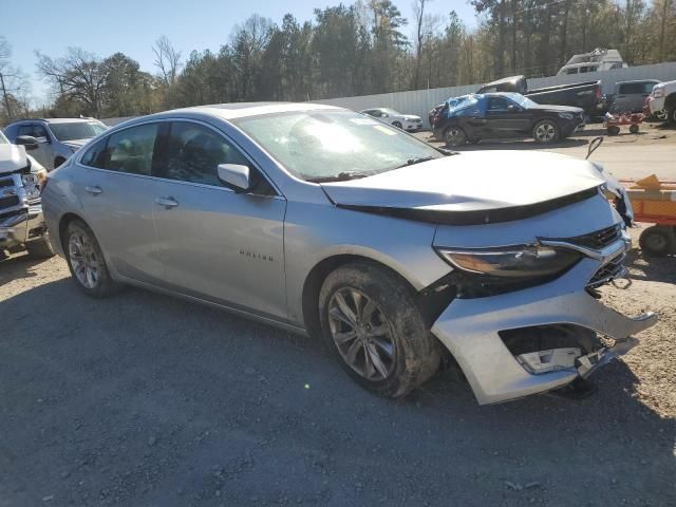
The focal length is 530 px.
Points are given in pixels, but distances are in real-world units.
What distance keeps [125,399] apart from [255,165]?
5.52 ft

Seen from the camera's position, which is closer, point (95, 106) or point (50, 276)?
point (50, 276)

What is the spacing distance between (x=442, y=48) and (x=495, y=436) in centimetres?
6358

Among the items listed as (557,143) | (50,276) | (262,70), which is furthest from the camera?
(262,70)

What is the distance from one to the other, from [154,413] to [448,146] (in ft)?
56.2

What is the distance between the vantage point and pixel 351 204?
292cm

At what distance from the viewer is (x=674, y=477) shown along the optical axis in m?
2.28

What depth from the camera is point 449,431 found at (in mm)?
2752

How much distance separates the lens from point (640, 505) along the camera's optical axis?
2.16m

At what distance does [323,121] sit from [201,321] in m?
1.90

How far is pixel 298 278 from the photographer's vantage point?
3.17 metres

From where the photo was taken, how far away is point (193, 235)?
374cm

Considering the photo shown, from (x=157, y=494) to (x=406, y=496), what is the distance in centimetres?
115

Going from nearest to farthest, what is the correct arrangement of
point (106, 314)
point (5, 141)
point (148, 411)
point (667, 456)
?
point (667, 456), point (148, 411), point (106, 314), point (5, 141)

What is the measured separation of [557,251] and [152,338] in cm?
307

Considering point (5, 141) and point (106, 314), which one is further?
point (5, 141)

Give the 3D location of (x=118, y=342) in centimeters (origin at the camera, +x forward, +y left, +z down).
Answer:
(417, 172, 70)

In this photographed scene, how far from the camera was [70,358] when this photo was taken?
157 inches

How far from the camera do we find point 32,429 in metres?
3.11

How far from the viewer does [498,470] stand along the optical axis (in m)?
2.44

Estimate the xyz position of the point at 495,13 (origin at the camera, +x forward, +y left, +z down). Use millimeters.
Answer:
(51562, -15315, -23306)

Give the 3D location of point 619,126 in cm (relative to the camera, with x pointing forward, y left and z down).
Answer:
(1916, -1014, -459)

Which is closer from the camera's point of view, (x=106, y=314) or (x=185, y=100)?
(x=106, y=314)
